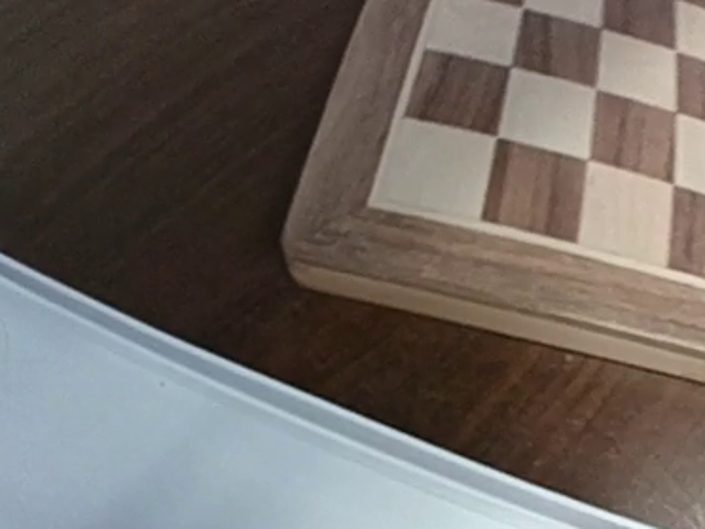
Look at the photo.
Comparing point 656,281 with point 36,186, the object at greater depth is point 36,186.
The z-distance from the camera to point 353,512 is seven inches.
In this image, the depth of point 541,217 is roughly seven inches.
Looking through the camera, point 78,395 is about eight inches away.
